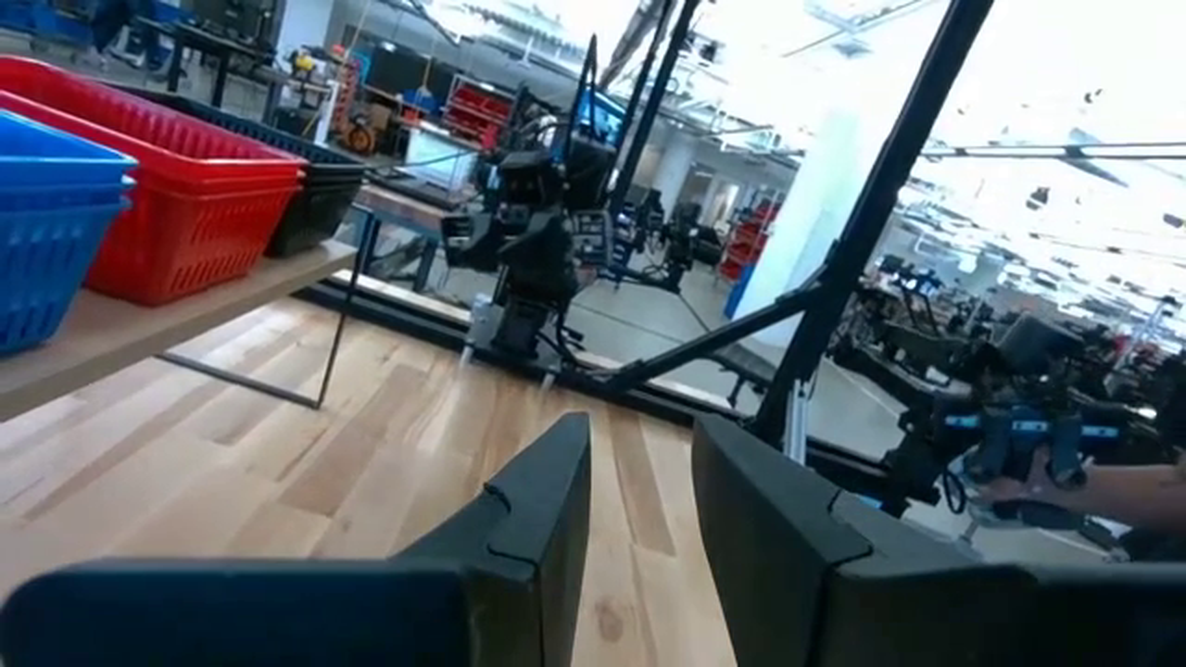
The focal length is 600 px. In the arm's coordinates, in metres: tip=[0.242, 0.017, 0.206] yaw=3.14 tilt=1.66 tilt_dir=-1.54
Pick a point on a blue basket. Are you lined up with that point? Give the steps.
Blue basket: pixel (50, 239)
Spot straight below the gripper: below the image
Gap right in the image ≈ -0.184 m
Gap up in the image ≈ 0.091 m
Image right, in the arm's axes = (cos(yaw), sin(yaw)) = (cos(3.14), sin(3.14)) = (-1.000, 0.002)
Image up, in the arm's axes = (-sin(yaw), cos(yaw)) = (-0.002, -1.000)
Move = gap right × image right + gap up × image up = -0.184 × (-1.000, 0.002) + 0.091 × (-0.002, -1.000) = (0.184, -0.091) m
Goal = tip + move = (0.242, 0.017) + (0.184, -0.091) = (0.426, -0.074) m
Distance to move = √(0.184² + (-0.091)²) = 0.205 m
Lined up (within 0.02 m)? 0.205 ≥ 0.02, so no
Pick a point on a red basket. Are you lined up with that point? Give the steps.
Red basket: pixel (219, 182)
Spot straight below the gripper: below the image
Gap right in the image ≈ -0.180 m
Gap up in the image ≈ 0.168 m
Image right, in the arm's axes = (cos(yaw), sin(yaw)) = (cos(3.14), sin(3.14)) = (-1.000, 0.002)
Image up, in the arm's axes = (-sin(yaw), cos(yaw)) = (-0.002, -1.000)
Move = gap right × image right + gap up × image up = -0.180 × (-1.000, 0.002) + 0.168 × (-0.002, -1.000) = (0.180, -0.168) m
Goal = tip + move = (0.242, 0.017) + (0.180, -0.168) = (0.422, -0.151) m
Distance to move = √(0.180² + (-0.168)²) = 0.246 m
Lined up (within 0.02 m)? 0.246 ≥ 0.02, so no
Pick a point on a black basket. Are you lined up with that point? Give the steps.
Black basket: pixel (319, 204)
Spot straight below the gripper: below the image
Gap right in the image ≈ -0.199 m
Gap up in the image ≈ 0.316 m
Image right, in the arm's axes = (cos(yaw), sin(yaw)) = (cos(3.14), sin(3.14)) = (-1.000, 0.002)
Image up, in the arm's axes = (-sin(yaw), cos(yaw)) = (-0.002, -1.000)
Move = gap right × image right + gap up × image up = -0.199 × (-1.000, 0.002) + 0.316 × (-0.002, -1.000) = (0.198, -0.316) m
Goal = tip + move = (0.242, 0.017) + (0.198, -0.316) = (0.440, -0.299) m
Distance to move = √(0.198² + (-0.316)²) = 0.373 m
Lined up (within 0.02 m)? 0.373 ≥ 0.02, so no
